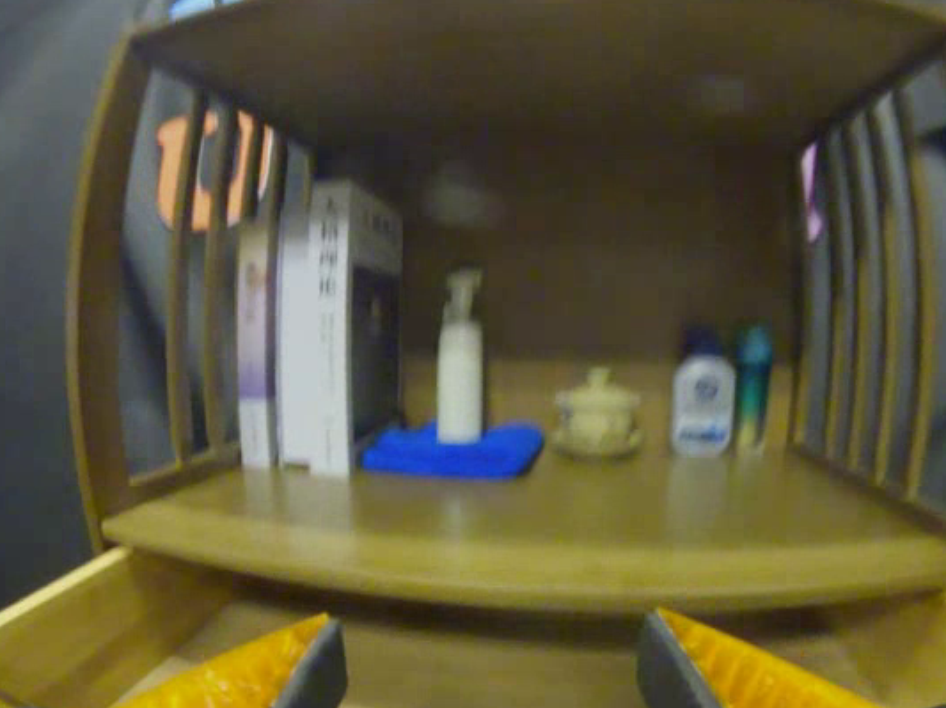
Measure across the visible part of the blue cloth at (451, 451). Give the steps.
Real size ≈ 14.7 cm
Opposite edges: (364, 451), (538, 451)
Apparent size = 538 - 364 = 174 px
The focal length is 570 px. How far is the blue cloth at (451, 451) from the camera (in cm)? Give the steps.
Distance = focal length × real size / apparent size = 570 × 14.7 / 174 = 48.2 cm
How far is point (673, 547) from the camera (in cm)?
30.2
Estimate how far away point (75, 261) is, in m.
0.267
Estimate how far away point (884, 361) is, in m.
0.356
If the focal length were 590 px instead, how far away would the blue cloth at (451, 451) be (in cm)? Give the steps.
Distance = focal length × real size / apparent size = 590 × 14.7 / 174 = 49.8 cm
